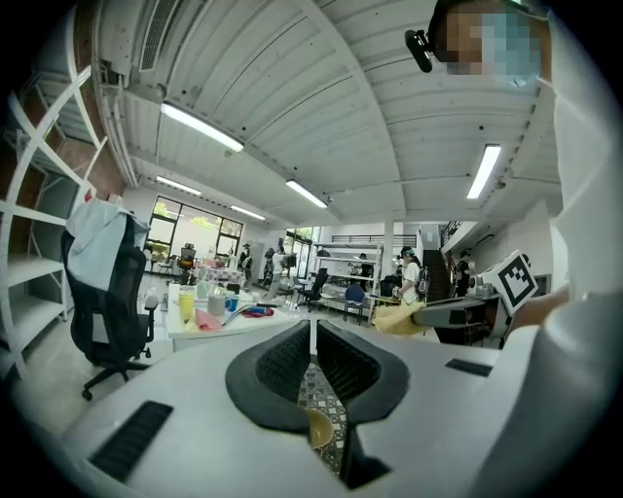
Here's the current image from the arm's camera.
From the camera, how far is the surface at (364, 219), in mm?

4165 millimeters.

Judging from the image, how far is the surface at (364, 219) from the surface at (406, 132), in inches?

111.6 inches.

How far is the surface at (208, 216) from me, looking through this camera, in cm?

433.6 centimeters.

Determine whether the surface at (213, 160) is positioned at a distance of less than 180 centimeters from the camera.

Nope.

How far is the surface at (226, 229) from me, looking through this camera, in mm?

4659 millimeters.

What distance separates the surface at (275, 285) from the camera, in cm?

394.1 centimeters.

